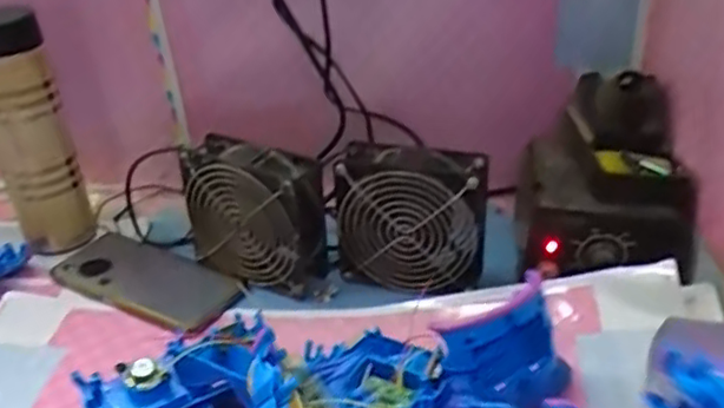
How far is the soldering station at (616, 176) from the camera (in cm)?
59.5
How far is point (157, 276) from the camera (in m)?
0.624
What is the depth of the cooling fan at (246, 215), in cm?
61.2
